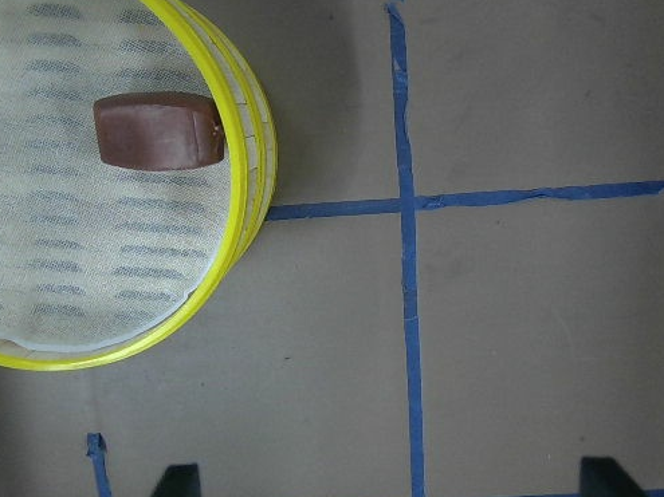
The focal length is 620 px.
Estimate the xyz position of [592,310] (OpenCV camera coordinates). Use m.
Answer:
(0.186, 0.044, 0.443)

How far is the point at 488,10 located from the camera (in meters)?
0.40

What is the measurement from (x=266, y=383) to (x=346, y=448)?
0.08 metres

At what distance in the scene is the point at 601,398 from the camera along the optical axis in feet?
1.50

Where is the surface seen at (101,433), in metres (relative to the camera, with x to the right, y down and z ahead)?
(-0.176, 0.141, 0.475)

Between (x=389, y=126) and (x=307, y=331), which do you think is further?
(x=307, y=331)

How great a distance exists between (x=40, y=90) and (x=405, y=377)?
30.2cm

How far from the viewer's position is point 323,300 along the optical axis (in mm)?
447

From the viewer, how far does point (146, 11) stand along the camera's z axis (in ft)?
1.04

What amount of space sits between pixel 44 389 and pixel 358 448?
24.0 centimetres

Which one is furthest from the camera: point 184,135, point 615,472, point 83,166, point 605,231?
point 605,231

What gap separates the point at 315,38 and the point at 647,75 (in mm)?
219

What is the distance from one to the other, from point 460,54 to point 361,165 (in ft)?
0.32

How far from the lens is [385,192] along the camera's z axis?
1.408 ft

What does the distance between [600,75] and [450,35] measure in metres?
0.10

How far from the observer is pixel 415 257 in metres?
0.44

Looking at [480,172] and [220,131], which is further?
[480,172]

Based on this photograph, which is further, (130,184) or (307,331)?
(307,331)

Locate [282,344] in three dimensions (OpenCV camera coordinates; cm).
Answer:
(-3.6, 7.1, 45.5)

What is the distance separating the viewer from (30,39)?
324mm

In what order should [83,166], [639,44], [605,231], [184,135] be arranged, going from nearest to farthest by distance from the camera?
[184,135]
[83,166]
[639,44]
[605,231]

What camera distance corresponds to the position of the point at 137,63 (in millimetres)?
327

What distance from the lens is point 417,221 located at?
1.420 feet
